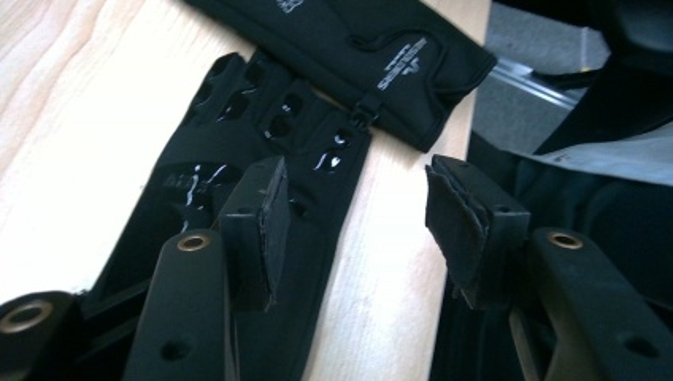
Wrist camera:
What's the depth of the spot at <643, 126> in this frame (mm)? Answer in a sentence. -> I'd say 326 mm.
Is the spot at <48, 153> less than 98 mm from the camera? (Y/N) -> N.
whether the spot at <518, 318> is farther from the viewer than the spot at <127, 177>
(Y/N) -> N.
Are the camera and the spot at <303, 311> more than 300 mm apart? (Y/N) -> N.
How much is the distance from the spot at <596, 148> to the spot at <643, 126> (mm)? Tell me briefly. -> Roughly 86 mm in a straight line.
